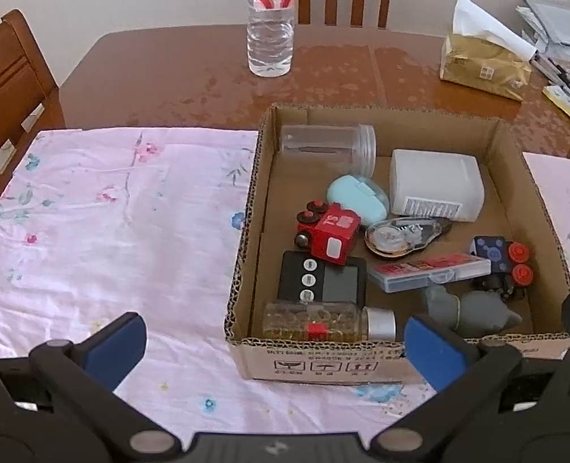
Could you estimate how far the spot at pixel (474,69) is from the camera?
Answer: around 0.53 m
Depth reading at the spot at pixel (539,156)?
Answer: around 0.46 m
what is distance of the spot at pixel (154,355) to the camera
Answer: around 0.32 m
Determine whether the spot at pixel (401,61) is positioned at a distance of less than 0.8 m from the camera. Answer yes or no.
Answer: yes
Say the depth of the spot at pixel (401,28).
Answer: around 1.28 m
